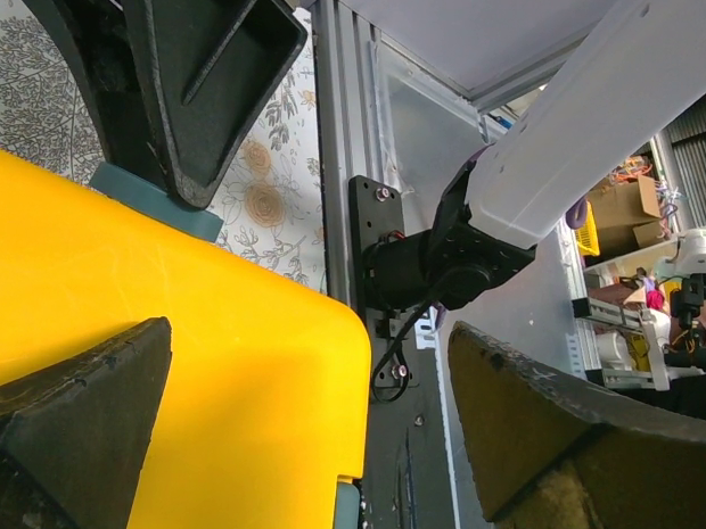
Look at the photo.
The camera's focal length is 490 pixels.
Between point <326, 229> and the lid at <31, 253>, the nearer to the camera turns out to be the lid at <31, 253>.
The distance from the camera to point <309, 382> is 18 centimeters.
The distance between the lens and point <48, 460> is 8 centimeters.
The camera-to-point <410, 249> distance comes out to 42 centimeters.
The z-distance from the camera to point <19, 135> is 27 centimeters.
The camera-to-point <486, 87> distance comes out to 71 centimeters.
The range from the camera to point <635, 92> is 25 centimeters.
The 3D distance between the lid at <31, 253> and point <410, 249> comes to 32 centimeters.
